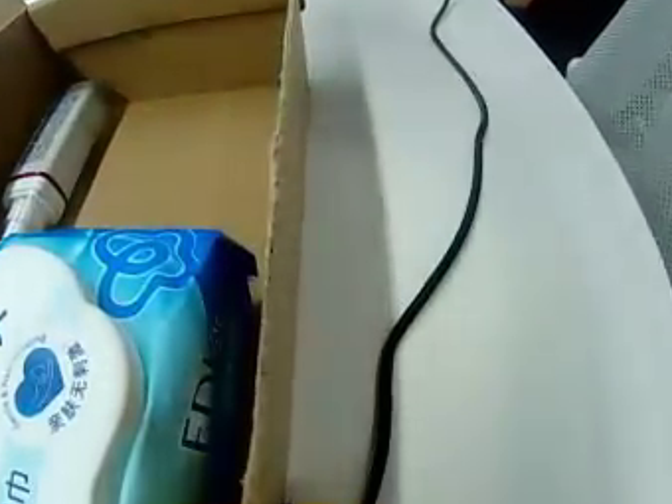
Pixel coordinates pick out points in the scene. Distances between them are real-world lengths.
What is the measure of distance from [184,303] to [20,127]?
0.536ft

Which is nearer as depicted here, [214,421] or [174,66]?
[214,421]

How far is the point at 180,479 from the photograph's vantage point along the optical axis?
7.9 cm

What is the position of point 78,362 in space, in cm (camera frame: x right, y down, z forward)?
(-5.4, 2.2, 7.3)

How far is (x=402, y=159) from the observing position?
0.635 feet

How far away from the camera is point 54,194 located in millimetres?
162

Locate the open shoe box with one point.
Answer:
(287, 238)

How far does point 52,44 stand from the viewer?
17.7 centimetres

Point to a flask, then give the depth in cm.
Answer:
(48, 157), 16.1 cm

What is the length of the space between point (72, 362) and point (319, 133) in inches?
6.36

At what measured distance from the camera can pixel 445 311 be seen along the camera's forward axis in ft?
0.487

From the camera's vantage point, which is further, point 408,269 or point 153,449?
point 408,269

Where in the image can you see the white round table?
(516, 376)

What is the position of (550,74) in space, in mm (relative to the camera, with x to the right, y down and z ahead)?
(160, -134, 258)

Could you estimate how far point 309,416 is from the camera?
126 millimetres

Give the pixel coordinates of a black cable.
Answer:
[465,224]

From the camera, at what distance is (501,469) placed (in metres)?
0.116

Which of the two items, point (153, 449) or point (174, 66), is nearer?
point (153, 449)

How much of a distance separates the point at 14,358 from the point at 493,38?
0.348 metres

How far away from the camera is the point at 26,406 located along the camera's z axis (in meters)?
0.067

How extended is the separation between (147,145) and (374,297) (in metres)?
0.143
